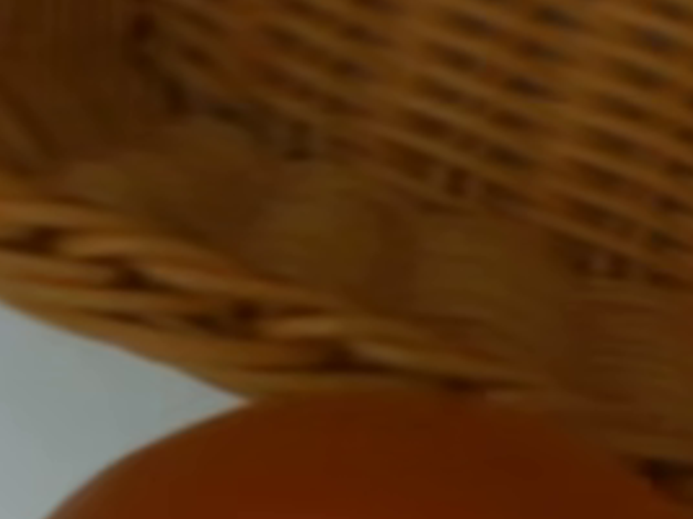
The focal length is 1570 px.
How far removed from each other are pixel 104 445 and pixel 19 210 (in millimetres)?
89

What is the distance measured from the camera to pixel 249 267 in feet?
0.541

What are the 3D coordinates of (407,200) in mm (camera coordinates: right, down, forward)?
(8, -8, 212)

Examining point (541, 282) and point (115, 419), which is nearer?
point (541, 282)

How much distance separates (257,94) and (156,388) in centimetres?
5.4

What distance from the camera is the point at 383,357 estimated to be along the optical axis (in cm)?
16.3

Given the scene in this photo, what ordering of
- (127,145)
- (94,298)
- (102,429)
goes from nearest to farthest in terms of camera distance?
(94,298) < (127,145) < (102,429)

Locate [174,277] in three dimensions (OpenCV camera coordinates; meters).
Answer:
(-0.018, 0.002, 0.162)

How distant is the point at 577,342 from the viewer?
0.184 m

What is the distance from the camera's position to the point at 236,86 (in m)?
0.216

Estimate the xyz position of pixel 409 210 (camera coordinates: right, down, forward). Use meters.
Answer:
(0.008, -0.006, 0.208)

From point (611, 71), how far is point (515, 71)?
1.3 cm

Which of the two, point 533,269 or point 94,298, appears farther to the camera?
point 533,269

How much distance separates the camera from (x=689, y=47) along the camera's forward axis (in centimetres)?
21.7

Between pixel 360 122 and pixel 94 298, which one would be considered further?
pixel 360 122

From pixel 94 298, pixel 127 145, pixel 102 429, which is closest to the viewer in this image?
pixel 94 298

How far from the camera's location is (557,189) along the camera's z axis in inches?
8.46

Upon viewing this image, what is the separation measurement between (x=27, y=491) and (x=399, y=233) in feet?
0.264

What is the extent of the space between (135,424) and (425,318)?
0.283ft

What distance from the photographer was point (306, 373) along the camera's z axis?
16.4 cm

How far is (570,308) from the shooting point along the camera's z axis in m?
0.195

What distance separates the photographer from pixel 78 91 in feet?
0.652
